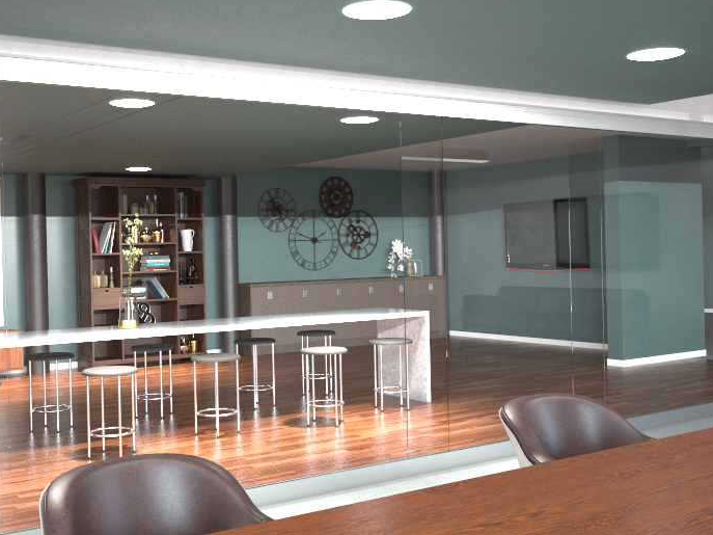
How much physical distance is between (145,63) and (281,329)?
277 inches

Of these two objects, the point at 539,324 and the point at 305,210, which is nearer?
the point at 539,324

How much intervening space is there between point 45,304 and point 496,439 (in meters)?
5.70

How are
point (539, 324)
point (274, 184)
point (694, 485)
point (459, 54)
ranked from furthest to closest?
point (274, 184) > point (539, 324) > point (459, 54) > point (694, 485)

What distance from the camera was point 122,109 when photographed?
534 cm

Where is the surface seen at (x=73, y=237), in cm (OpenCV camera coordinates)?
(-301, -32, 965)

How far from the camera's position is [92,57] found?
3702 mm

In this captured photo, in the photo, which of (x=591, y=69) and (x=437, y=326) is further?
(x=437, y=326)

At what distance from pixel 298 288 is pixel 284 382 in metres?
2.68

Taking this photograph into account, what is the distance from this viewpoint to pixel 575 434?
2.57 meters

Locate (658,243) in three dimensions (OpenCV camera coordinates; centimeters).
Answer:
(194, -15, 602)

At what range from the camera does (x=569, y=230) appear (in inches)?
217

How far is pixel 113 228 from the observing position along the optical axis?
9480mm

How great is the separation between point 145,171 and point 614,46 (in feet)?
20.6

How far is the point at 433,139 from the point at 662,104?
6.07ft

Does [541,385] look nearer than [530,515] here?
No

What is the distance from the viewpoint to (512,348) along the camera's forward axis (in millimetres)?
5240

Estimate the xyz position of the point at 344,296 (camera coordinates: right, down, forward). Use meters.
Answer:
(-0.15, 0.35, 11.22)

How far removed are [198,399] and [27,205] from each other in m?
3.18

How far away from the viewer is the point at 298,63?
4.19 metres

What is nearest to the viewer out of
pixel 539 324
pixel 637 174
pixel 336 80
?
pixel 336 80

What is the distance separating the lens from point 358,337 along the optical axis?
1135 cm

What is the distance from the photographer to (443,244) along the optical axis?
4950mm
